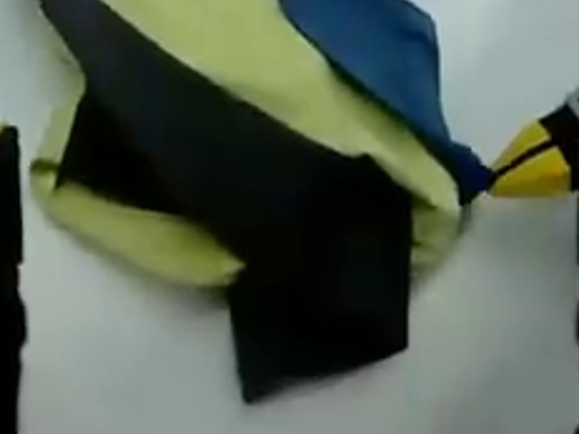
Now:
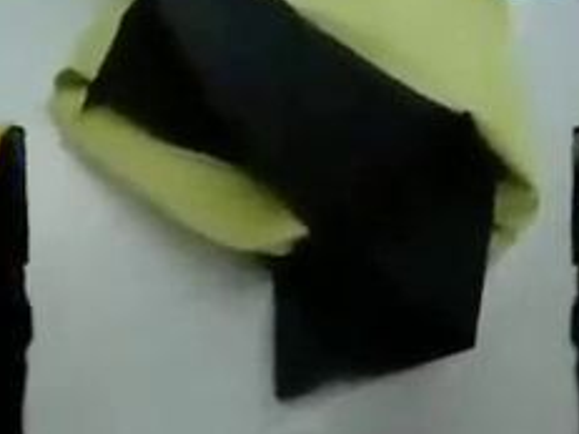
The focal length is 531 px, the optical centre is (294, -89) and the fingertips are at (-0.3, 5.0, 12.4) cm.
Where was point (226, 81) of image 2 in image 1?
[163, 152]
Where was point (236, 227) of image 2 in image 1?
[191, 266]
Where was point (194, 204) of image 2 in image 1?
[153, 252]
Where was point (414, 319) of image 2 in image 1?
[357, 328]
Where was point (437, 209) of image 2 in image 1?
[356, 236]
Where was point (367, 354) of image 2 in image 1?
[318, 361]
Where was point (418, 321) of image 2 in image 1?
[361, 329]
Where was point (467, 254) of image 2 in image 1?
[393, 270]
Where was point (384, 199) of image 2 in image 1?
[306, 232]
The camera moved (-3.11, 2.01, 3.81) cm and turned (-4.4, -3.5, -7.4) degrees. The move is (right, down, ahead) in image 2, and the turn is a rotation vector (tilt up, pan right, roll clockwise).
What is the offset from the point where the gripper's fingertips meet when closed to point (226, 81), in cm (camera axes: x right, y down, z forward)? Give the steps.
Match in image 1: (163, 152)
Lens distortion: too large to triangulate
Estimated depth ≈ 18.2 cm
Right of the camera ≈ -2.4 cm
Down from the camera ≈ 6.1 cm
From the fingertips = (right, down, depth) - fingertips = (-2.4, 6.1, 18.2) - (-0.3, 5.0, 12.4) = (-2.1, 1.1, 5.8) cm
Between the fingers? no
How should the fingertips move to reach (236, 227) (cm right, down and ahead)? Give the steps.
Match in image 1: (191, 266)
Lens distortion: too large to triangulate
Estimated depth ≈ 15.4 cm
Right of the camera ≈ -1.9 cm
Down from the camera ≈ 10.5 cm
From the fingertips = (right, down, depth) - fingertips = (-1.9, 10.5, 15.4) - (-0.3, 5.0, 12.4) = (-1.6, 5.5, 3.0) cm
Between the fingers? no
